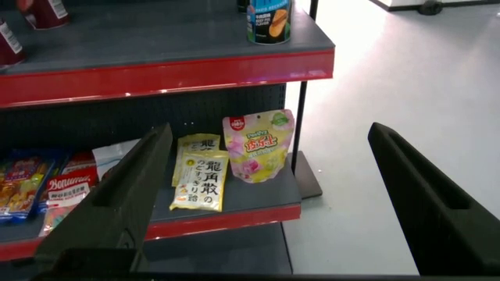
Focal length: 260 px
1. the yellow bag @ (198, 172) how wide
(A) 122mm (B) 65mm (C) 230mm (D) 432mm
A
2. Find the real distance, not the image one, between the patterned can @ (269, 19) and the pink bag @ (258, 144).
(A) 710mm (B) 346mm
B
3. Which has the larger depth value, the yellow bag @ (198, 172) or the patterned can @ (269, 19)?
(A) the patterned can (B) the yellow bag
B
4. Estimate depth: the pink bag @ (258, 144).
(A) 1363mm (B) 937mm (C) 443mm (D) 644mm
D
